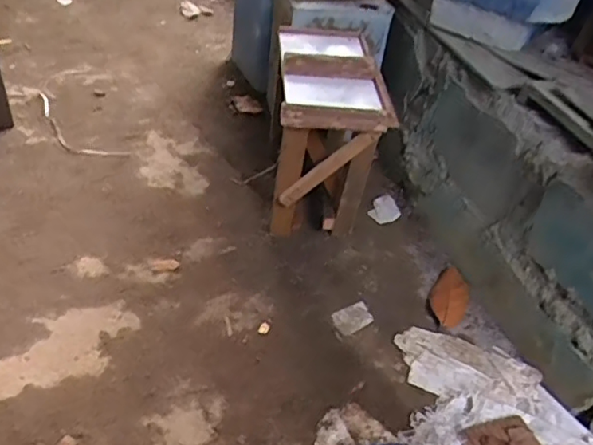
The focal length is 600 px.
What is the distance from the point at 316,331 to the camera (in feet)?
3.489

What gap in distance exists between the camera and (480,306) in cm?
113.2

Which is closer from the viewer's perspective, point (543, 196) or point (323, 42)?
point (543, 196)

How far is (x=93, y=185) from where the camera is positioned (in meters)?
1.258

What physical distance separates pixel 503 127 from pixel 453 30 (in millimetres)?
214

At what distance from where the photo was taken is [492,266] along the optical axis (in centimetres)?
110.8

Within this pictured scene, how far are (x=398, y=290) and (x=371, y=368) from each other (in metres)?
0.198

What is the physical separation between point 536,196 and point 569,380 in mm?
306

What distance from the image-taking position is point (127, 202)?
4.088 ft

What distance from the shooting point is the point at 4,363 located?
3.098 ft

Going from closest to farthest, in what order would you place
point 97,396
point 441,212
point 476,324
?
point 97,396 → point 476,324 → point 441,212

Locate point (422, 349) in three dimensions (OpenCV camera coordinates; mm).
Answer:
(219, 222, 1050)

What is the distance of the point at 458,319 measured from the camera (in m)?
1.151

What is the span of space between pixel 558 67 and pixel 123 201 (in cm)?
86.6

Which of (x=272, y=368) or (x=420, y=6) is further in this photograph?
(x=420, y=6)

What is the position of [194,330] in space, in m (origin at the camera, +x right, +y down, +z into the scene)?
(-0.174, 0.185, 1.032)

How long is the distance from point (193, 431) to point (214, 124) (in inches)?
30.93

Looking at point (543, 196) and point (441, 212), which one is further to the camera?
point (441, 212)

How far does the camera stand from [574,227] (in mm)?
942

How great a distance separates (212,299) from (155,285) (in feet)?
0.353

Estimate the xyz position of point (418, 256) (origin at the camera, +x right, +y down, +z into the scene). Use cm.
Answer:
(25.0, 7.0, 123.9)

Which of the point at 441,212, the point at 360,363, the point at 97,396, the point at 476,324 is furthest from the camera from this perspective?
the point at 441,212

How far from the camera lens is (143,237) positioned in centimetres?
117.6
